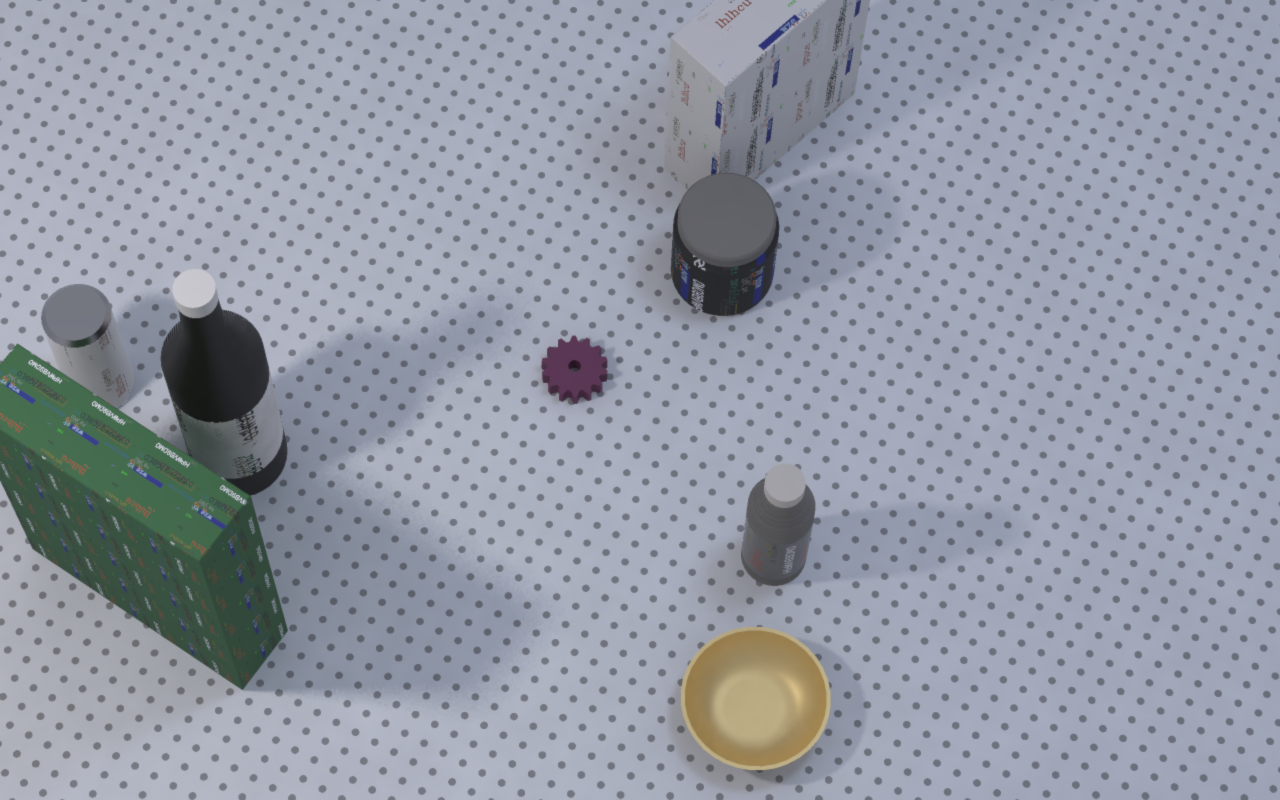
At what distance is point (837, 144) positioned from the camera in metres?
2.52

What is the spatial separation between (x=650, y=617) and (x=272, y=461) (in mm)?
316

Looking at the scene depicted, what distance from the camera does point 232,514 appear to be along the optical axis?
6.815 ft

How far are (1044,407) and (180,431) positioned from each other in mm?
686

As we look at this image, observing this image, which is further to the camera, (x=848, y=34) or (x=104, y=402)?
(x=848, y=34)

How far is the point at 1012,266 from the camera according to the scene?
2.48m

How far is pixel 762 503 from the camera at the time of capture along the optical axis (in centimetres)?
225.4

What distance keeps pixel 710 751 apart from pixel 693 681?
0.195 feet

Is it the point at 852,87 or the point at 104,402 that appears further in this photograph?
the point at 852,87

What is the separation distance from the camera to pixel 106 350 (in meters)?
2.32

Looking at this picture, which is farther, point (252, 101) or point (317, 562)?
point (252, 101)

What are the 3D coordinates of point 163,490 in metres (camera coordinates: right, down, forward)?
(-0.326, 0.062, 2.083)

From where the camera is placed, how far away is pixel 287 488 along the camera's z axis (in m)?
2.39

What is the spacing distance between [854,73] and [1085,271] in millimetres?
249

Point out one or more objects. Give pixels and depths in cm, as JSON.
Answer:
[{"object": "bottle", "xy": [222, 388], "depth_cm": 220.7}]

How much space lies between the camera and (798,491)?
7.320 feet

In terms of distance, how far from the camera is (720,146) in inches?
93.75

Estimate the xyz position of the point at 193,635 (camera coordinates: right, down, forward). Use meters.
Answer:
(-0.332, 0.175, 2.267)
